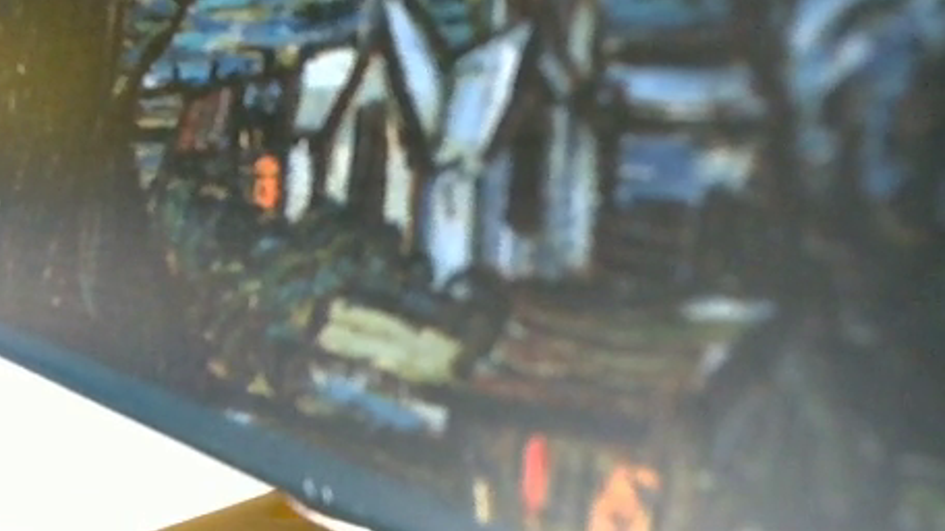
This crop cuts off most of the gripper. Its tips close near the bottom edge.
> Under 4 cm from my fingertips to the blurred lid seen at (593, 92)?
no
